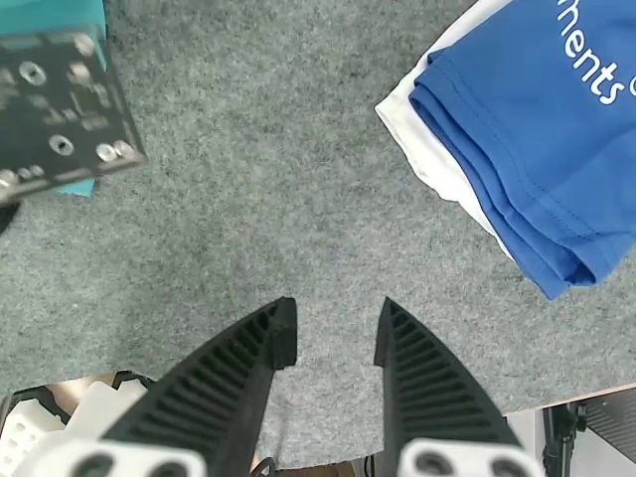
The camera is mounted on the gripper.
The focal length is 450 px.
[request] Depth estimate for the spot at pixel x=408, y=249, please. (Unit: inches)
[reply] 10.7 inches
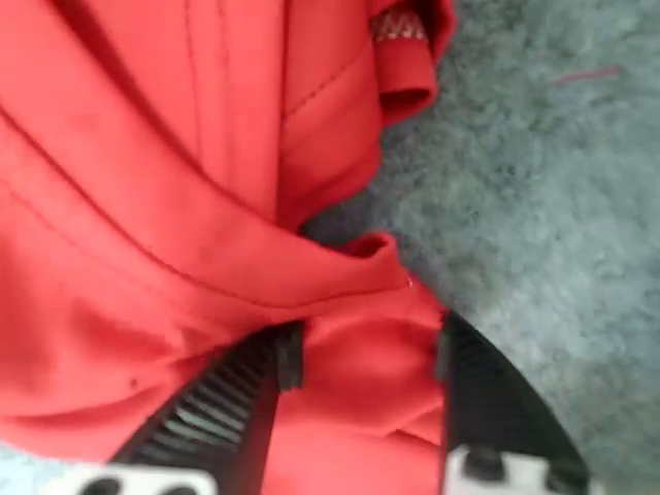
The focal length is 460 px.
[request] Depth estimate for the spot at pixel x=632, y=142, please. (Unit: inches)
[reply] 4.3 inches
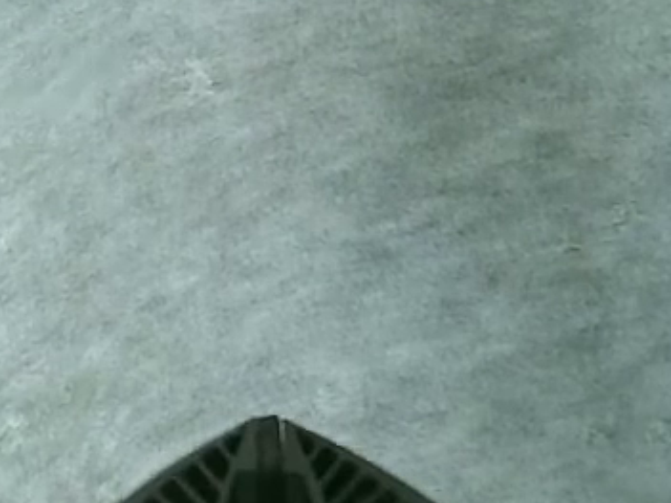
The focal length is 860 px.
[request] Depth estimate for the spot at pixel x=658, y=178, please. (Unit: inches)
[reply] 9.7 inches
